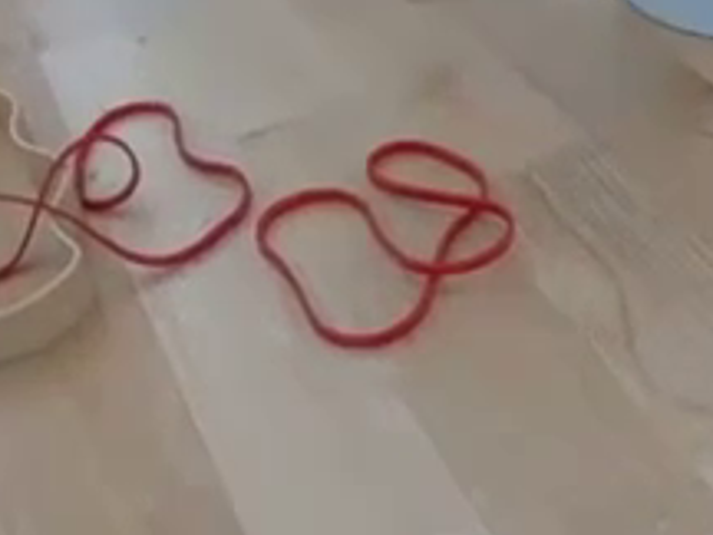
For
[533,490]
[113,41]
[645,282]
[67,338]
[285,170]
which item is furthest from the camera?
[113,41]

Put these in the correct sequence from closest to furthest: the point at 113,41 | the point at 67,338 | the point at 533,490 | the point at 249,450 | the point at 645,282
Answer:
1. the point at 533,490
2. the point at 249,450
3. the point at 645,282
4. the point at 67,338
5. the point at 113,41

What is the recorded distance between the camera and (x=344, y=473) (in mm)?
243

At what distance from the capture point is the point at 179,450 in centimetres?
25.7

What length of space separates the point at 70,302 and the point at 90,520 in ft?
0.238

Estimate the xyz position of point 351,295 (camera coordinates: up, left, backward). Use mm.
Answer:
(-8, 1, -289)

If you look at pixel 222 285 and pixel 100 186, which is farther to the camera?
pixel 100 186

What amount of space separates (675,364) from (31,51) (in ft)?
0.923

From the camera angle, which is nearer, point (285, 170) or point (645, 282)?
point (645, 282)

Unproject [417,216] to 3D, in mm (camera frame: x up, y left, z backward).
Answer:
(14, -18, -311)

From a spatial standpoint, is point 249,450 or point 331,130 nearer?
point 249,450

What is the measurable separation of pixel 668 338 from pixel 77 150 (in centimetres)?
20.1

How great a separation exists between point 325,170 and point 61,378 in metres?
0.103

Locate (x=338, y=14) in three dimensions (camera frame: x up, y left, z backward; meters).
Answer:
(0.091, 0.005, -0.410)

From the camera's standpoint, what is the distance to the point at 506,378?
0.842ft

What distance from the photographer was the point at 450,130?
0.341m

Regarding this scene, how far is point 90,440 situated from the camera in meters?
0.265

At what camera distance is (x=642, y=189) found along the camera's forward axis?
0.304m

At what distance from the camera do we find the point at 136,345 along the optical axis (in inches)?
11.36

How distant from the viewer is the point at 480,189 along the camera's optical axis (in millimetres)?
316

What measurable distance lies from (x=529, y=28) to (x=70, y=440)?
8.50 inches

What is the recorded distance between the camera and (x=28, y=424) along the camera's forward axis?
0.895 feet

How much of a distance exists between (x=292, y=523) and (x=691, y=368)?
0.101 m
